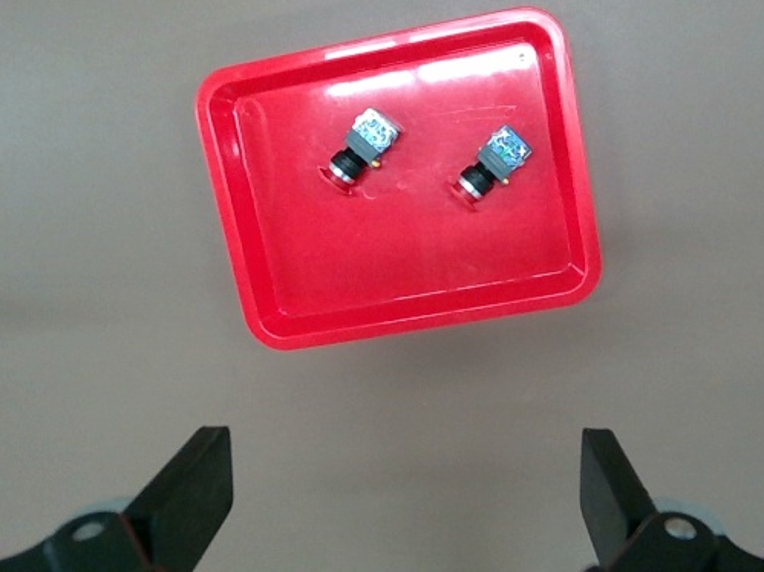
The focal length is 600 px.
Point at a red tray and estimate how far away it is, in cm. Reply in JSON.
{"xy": [391, 257], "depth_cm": 56.1}
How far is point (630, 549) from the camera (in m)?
0.101
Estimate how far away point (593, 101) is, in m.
0.531
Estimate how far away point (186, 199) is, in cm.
56.6
